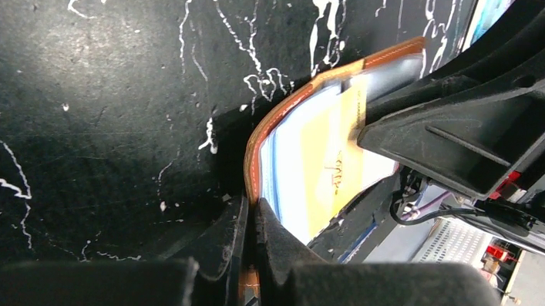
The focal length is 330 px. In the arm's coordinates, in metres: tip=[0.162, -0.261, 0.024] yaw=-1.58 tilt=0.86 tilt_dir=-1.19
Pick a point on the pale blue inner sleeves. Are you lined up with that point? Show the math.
Pale blue inner sleeves: at (283, 159)
Spot straight below the gripper: (233, 192)
Gap right in the image ≈ 0.015 m
Gap up in the image ≈ 0.019 m
Image right, in the arm's axes = (cos(yaw), sin(yaw)) = (cos(-1.58), sin(-1.58)) = (-0.009, -1.000)
Image up, in the arm's axes = (-sin(yaw), cos(yaw)) = (1.000, -0.009)
Move = gap right * image right + gap up * image up = 0.015 * (-0.009, -1.000) + 0.019 * (1.000, -0.009) = (0.019, -0.015) m
New position = tip + move = (0.162, -0.261) + (0.019, -0.015) = (0.181, -0.276) m
Distance to move = sqrt(0.019^2 + (-0.015)^2) = 0.024 m
Lined up (within 0.02 m)? 0.024 >= 0.02, so no
